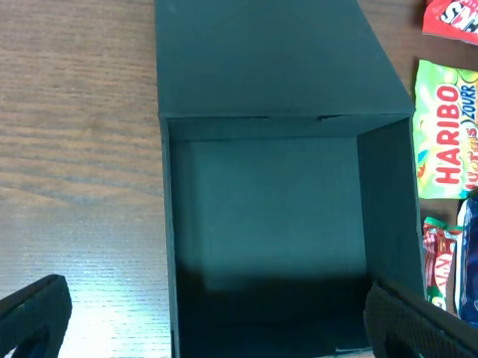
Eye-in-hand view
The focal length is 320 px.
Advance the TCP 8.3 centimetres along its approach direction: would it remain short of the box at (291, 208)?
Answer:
yes
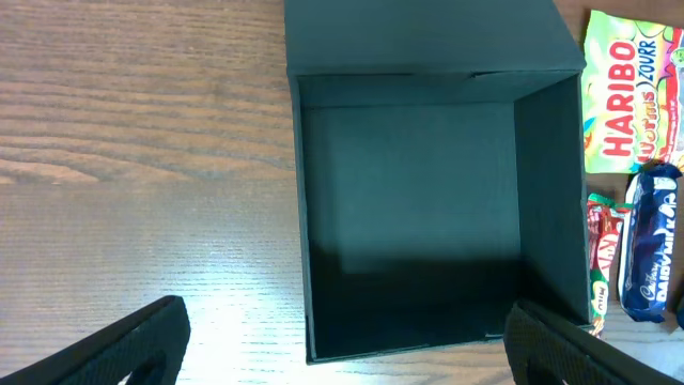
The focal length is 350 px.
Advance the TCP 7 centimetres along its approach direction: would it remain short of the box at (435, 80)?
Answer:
yes
